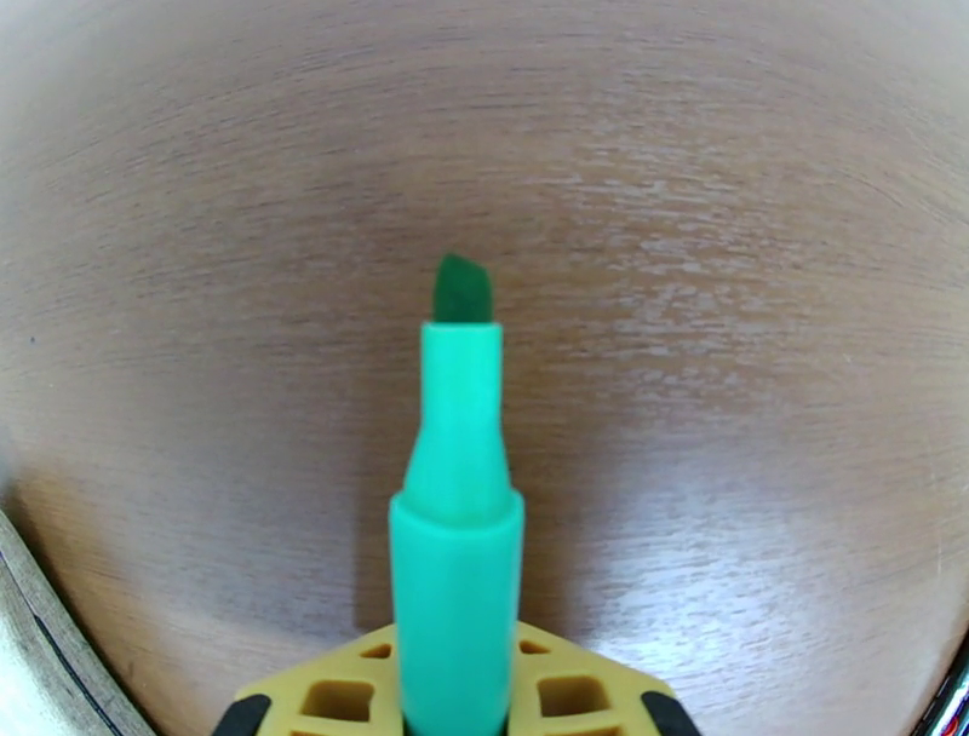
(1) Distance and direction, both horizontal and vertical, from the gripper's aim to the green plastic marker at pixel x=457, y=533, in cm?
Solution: left 0 cm / up 5 cm
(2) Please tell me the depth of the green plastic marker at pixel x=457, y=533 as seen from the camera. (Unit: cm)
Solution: 5 cm
